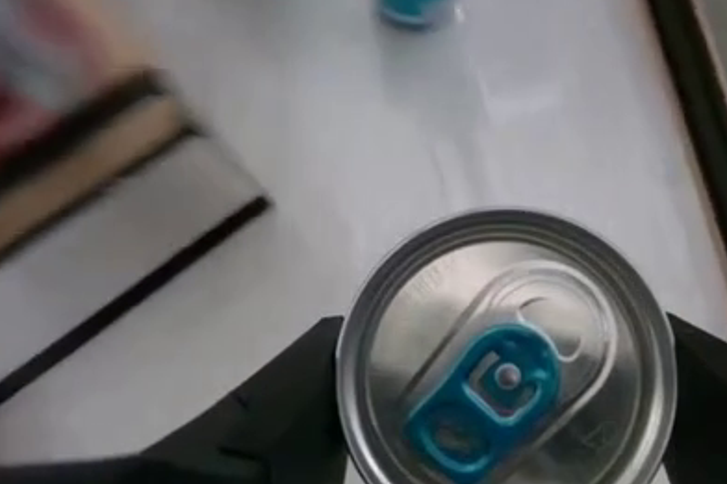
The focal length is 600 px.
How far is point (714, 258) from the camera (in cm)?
37.4
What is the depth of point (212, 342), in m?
0.344
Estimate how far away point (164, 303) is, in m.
0.344
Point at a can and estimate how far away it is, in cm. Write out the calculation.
Position in the image: (507, 349)
Edge pixels: (338, 383), (674, 383)
Apparent size = 674 − 338 = 336 px
Actual size ≈ 5.0 cm
Depth = focal length × actual size / apparent size = 600 × 5.0 / 336 = 8.9 cm
